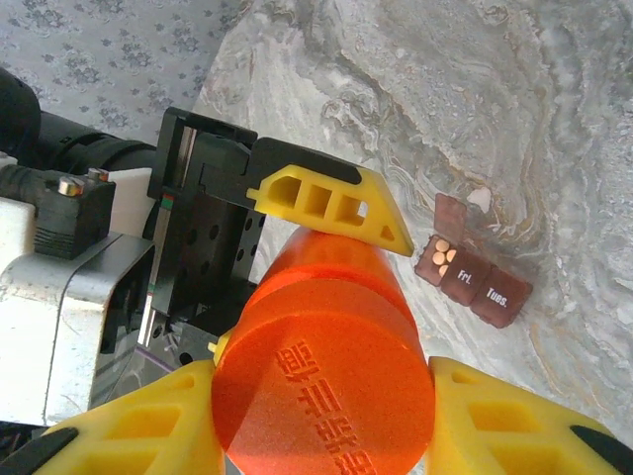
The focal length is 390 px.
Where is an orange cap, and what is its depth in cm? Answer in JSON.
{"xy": [323, 391], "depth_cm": 8.4}
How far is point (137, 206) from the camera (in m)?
0.139
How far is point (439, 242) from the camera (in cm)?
31.9
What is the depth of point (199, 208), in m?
0.148
